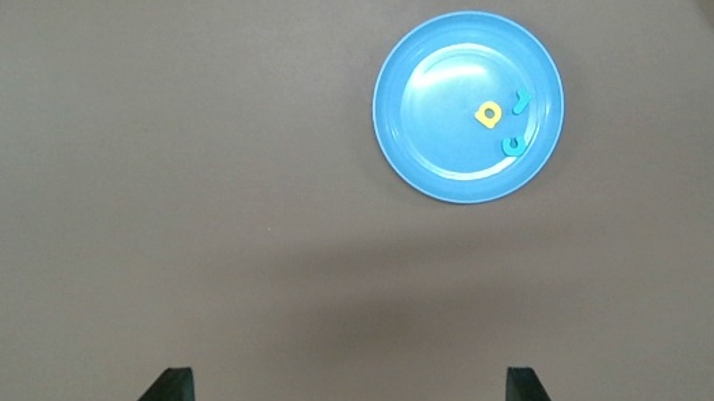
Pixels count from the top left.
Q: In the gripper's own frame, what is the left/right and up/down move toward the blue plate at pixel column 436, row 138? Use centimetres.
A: right 6.4, up 7.0
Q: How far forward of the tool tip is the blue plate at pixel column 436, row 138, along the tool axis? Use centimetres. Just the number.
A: 40.8
